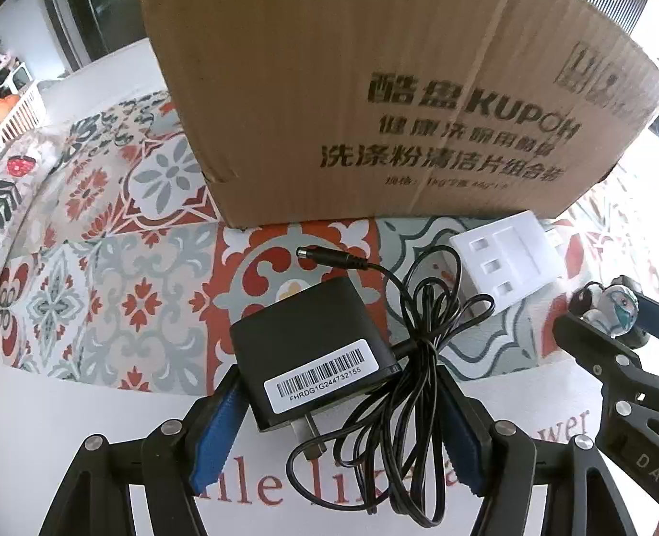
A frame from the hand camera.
Seen from the camera, which is farther off, the point at (393, 253) or the matte black power adapter at (312, 351)? Answer in JSON. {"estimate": "point at (393, 253)"}
Given the point at (334, 297) and the point at (190, 471), return the one farther from the camera. Answer in JSON. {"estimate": "point at (334, 297)"}
Depth to the point at (199, 76), please. In cm, please. Answer in JSON. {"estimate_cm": 7.4}
From this vantage point, how far off is the point at (554, 333)? In cm, please. Answer in JSON. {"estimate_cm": 11.4}
How far does the point at (455, 284) lie from the point of view of this shot? In cm, please. Answer in JSON. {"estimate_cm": 13.6}
How far off is the point at (232, 504) from whoever took this picture? In cm, please. Answer in JSON. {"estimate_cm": 10.4}
For the log: distance between the matte black power adapter at (312, 351) and the point at (455, 284)? In cm, please. Answer in JSON. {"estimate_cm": 8.1}
